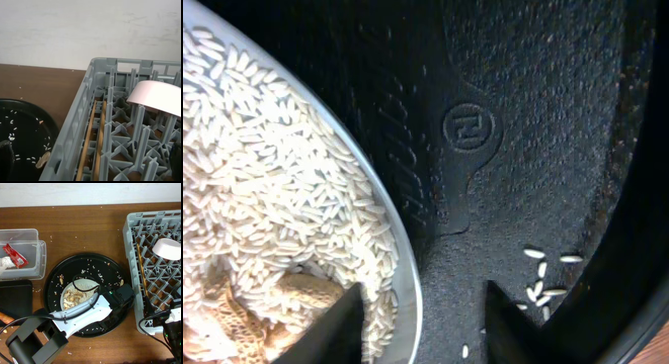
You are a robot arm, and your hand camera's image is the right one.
In 3D, how far are the fingertips from the plate @ (409, 278)? [centimetres]
1.6
